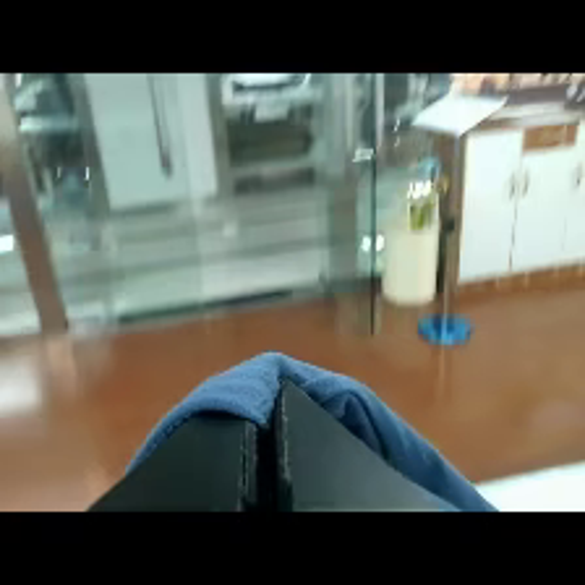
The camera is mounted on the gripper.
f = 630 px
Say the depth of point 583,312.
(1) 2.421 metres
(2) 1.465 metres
2
